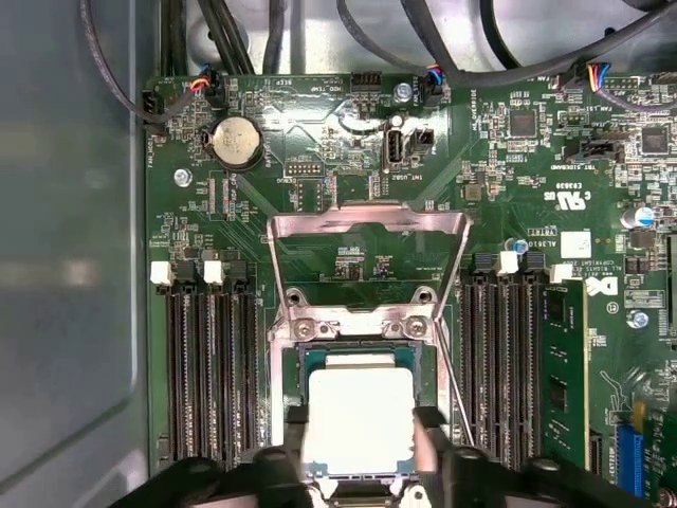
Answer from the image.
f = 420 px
> Of the grey case wall near column 63, row 266 and the spot at column 645, row 298, is the latter farther from the camera?
yes
> Give me the depth of the cpu cover near column 368, row 219. Round it.
7 inches
> camera to the spot at column 386, row 416 distance pls
Round it.
7 inches
> Kindly provide the distance between the grey case wall near column 63, row 266 and the cpu cover near column 368, row 219. Round it.
4 inches
> What's the camera depth reading for the spot at column 368, row 458? Round it.
7 inches
> What is the direct line distance between the spot at column 237, row 242 and the spot at column 386, row 416? Round it.
4 inches
> Distance of the spot at column 368, row 458 relative to the spot at column 136, row 100? Round it.
7 inches
> Determine whether the spot at column 425, row 33 is positioned at a distance of less than 10 inches from the camera.
yes
